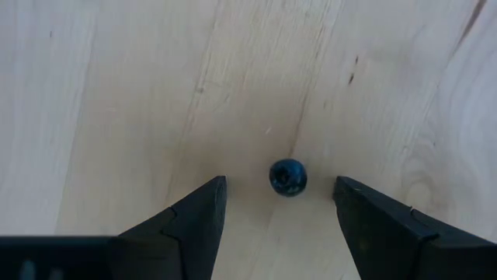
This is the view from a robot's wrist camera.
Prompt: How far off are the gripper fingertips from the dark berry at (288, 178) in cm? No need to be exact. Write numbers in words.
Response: One centimetre

